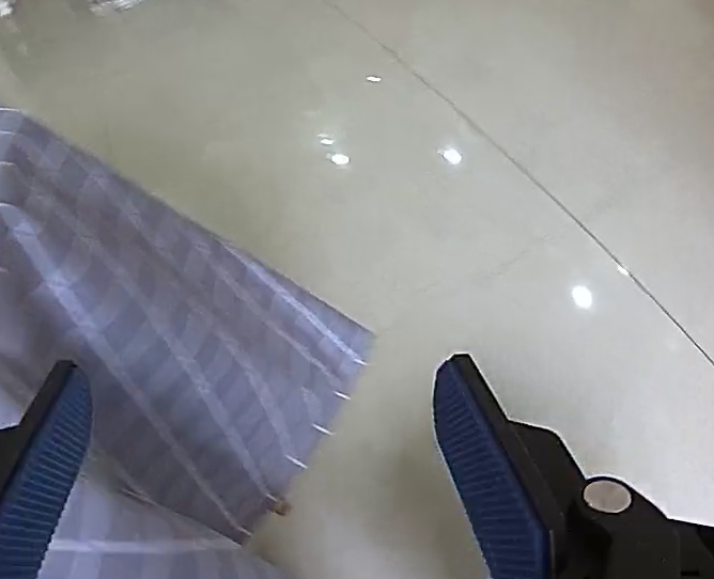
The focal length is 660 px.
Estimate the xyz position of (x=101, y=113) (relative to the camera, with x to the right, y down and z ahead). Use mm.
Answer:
(-782, -533, 1861)

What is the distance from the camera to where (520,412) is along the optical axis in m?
0.866

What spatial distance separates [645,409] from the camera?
0.805 m

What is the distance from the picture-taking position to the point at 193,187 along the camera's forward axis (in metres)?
1.437

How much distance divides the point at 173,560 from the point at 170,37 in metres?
2.135

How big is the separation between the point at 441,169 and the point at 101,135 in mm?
1072

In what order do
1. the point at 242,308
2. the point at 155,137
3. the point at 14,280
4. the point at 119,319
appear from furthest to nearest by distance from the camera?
1. the point at 155,137
2. the point at 242,308
3. the point at 119,319
4. the point at 14,280

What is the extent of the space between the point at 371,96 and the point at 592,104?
0.508m

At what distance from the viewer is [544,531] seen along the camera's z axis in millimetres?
82

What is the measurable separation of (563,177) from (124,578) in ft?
3.367

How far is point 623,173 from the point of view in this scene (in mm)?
1068

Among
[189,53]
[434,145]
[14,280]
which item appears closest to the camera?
[14,280]

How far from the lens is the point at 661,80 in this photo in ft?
3.873

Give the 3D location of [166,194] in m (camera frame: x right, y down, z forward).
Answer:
(-0.435, -0.213, 1.449)

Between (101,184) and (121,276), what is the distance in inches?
2.92

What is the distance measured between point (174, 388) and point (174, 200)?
1112 mm

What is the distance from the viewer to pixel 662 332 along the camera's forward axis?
863 millimetres

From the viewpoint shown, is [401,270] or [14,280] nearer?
[14,280]

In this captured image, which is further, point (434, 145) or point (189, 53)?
point (189, 53)

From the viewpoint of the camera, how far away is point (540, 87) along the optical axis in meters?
1.288

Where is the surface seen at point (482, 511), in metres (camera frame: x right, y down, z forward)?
(0.021, 0.036, 0.101)

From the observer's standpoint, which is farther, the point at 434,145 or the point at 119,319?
the point at 434,145

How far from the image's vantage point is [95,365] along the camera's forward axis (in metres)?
0.327
